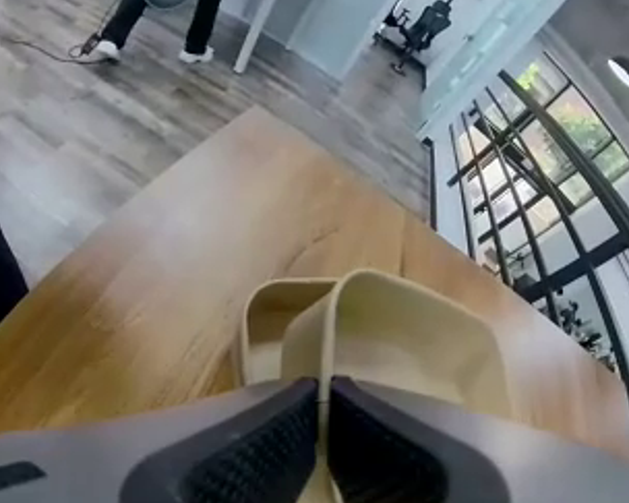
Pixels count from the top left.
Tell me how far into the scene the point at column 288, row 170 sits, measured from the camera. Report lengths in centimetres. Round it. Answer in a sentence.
The depth of the point at column 288, row 170 is 36 cm.
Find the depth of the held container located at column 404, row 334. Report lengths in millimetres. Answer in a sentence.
The estimated depth of the held container located at column 404, row 334 from the camera is 171 mm.
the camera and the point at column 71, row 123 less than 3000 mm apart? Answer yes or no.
Yes.
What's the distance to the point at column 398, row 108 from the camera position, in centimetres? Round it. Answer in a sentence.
The z-distance from the camera to the point at column 398, row 108 is 294 cm.
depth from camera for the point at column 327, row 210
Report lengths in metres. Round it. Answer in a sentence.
Along the camera's viewing axis, the point at column 327, row 210 is 0.36 m out.
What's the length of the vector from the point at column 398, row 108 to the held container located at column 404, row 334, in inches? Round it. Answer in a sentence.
The point at column 398, row 108 and the held container located at column 404, row 334 are 128 in apart.
